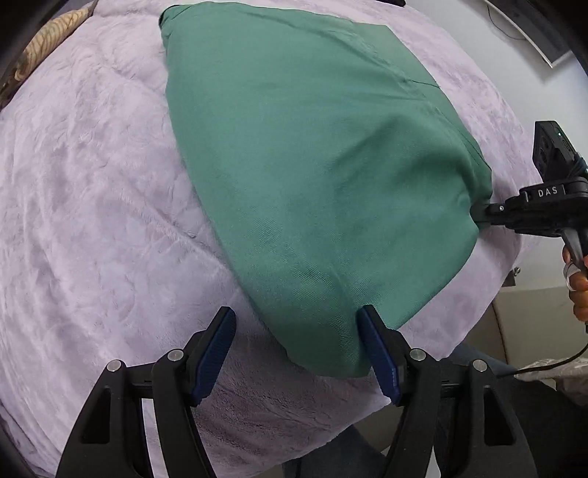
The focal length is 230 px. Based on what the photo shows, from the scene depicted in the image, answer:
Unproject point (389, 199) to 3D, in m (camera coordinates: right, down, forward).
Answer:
(0.058, -0.032, 0.130)

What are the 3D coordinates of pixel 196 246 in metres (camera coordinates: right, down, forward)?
(-0.060, -0.002, 0.129)

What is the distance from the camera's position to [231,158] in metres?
0.112

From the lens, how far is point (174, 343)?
11.2 centimetres

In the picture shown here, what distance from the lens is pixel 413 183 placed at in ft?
0.439

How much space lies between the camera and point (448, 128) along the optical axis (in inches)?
5.59

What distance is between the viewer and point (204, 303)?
12.2 cm

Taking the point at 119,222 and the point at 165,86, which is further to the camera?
the point at 165,86

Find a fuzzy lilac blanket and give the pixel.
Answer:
[92, 220]

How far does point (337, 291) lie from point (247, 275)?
0.151ft

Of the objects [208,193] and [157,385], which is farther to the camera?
[208,193]

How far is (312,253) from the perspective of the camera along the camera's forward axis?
108mm

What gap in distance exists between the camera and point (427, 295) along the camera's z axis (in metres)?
0.135

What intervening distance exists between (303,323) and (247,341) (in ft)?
0.126

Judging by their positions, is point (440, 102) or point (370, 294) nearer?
point (370, 294)

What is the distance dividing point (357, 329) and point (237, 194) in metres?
0.093

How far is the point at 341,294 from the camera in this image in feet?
0.360

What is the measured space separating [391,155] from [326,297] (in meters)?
0.098
